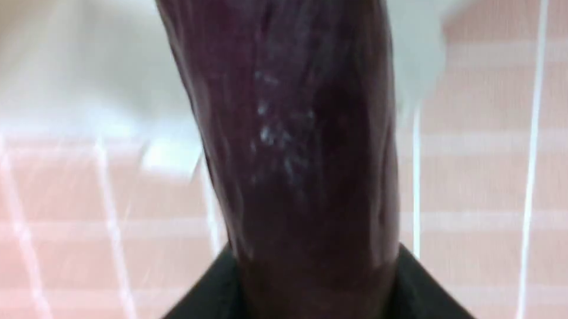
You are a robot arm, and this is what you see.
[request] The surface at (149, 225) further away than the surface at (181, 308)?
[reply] Yes.
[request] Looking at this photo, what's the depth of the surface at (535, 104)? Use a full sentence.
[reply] From the viewpoint of this photo, the surface at (535, 104) is 20.9 cm away.
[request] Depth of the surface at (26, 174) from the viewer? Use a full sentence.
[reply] Measured from the camera, the surface at (26, 174) is 25.1 cm away.
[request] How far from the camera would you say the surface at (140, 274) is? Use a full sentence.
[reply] The camera sees the surface at (140, 274) at a depth of 26.5 cm.
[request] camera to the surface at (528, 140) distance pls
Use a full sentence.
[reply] The surface at (528, 140) is at a depth of 21.5 cm.
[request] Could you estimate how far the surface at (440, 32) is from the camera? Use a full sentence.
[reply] The estimated depth of the surface at (440, 32) from the camera is 19.8 cm.
